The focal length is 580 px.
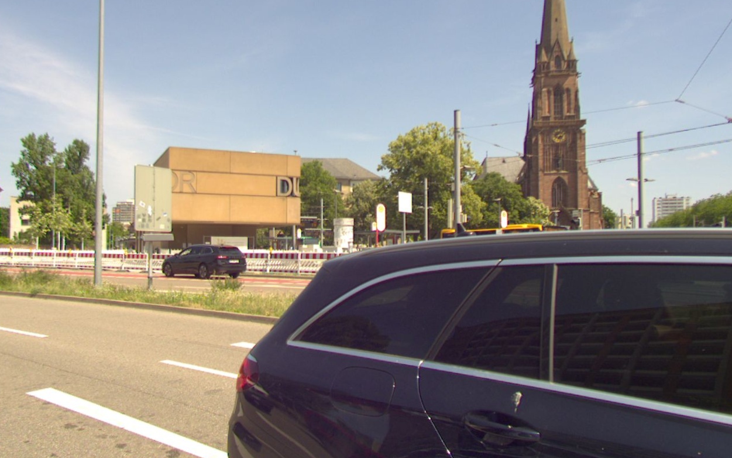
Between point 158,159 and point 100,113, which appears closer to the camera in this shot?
point 100,113

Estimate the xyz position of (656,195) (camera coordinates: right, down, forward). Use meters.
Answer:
(0.98, -0.11, 2.12)

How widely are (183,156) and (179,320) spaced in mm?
28129

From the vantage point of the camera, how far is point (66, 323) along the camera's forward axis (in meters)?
10.3

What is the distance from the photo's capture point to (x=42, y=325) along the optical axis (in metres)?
9.89

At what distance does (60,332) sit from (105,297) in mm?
4310

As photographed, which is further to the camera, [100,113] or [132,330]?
[100,113]

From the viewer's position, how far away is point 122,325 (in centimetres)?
981

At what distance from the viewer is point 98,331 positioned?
9105 mm

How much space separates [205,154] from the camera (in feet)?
123

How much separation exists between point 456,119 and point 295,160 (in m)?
17.1

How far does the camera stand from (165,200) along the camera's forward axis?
14.8 m

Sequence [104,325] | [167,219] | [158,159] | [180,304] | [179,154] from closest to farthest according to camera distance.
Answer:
[104,325] < [180,304] < [167,219] < [179,154] < [158,159]

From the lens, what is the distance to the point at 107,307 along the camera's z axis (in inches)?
495

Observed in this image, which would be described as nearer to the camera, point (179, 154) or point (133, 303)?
point (133, 303)

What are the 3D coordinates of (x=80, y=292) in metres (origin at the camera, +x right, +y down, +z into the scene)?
(-7.74, 1.66, 14.97)

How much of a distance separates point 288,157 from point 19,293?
85.6 feet

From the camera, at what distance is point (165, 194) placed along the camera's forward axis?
48.4 ft

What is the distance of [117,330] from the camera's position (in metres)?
9.29

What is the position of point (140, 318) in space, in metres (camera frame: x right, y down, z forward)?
(-4.40, 1.67, 10.90)

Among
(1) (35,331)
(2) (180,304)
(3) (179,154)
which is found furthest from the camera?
(3) (179,154)

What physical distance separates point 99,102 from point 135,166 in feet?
9.87

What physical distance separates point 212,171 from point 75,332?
2946 centimetres
